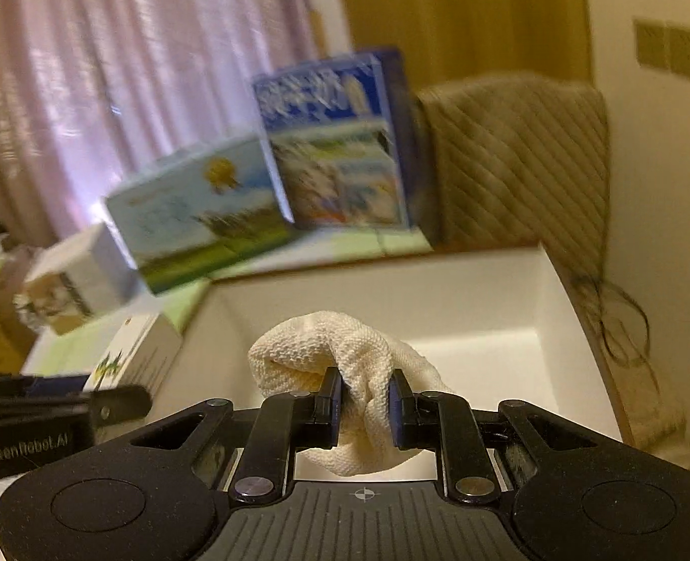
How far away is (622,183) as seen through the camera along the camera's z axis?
630 mm

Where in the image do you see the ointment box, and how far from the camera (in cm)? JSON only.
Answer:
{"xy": [133, 357], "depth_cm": 17.7}

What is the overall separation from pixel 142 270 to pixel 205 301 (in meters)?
0.300

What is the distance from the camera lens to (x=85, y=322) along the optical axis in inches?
23.80

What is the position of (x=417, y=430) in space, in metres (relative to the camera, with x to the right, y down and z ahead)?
(0.018, 0.038, 0.089)

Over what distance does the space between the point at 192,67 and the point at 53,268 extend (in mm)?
1057

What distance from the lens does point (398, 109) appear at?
0.492m

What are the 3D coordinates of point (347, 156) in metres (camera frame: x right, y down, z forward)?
(0.003, -0.188, 0.552)

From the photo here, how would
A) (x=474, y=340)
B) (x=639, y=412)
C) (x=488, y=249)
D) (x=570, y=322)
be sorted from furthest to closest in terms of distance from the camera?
(x=639, y=412) → (x=474, y=340) → (x=488, y=249) → (x=570, y=322)

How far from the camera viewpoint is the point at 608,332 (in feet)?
2.300

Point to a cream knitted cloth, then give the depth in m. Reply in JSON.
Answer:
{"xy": [355, 357], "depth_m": 0.136}

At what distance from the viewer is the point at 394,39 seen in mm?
550

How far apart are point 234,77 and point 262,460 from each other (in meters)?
1.512

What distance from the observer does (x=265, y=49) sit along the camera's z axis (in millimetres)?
1199

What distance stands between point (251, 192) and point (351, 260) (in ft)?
0.926

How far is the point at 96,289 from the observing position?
0.583 meters

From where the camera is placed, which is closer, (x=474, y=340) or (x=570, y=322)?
(x=570, y=322)

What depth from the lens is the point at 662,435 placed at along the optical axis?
0.482m

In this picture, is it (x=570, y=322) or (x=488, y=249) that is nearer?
(x=570, y=322)
